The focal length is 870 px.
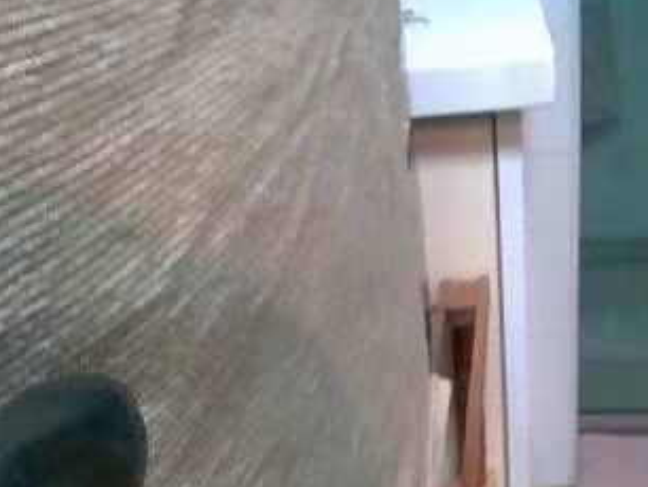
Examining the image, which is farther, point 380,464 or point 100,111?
point 380,464

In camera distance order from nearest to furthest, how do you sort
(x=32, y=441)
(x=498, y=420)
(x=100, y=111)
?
(x=32, y=441) → (x=100, y=111) → (x=498, y=420)

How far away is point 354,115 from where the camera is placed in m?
0.25

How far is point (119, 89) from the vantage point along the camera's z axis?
0.387 feet

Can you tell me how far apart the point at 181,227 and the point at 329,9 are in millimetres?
124

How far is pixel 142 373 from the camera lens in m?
0.11

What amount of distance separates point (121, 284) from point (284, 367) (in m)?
0.06

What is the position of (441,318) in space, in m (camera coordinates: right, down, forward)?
(0.083, 0.056, 0.608)

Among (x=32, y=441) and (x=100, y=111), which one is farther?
(x=100, y=111)

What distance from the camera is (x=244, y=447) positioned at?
14.8cm

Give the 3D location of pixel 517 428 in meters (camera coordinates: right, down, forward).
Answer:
(0.164, 0.160, 0.716)

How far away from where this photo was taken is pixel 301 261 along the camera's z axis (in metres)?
0.18

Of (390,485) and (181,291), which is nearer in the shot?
(181,291)

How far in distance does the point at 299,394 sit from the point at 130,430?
0.286 ft

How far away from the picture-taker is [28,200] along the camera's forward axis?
0.323ft

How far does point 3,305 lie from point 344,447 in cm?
13.8

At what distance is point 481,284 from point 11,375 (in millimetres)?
575

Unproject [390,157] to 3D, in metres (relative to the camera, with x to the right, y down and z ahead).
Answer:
(0.023, -0.029, 0.309)

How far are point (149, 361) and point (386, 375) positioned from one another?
0.17 meters

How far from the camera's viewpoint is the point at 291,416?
175mm

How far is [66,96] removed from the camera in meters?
0.11

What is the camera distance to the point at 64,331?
0.334 feet

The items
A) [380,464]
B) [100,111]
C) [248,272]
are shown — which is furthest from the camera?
[380,464]
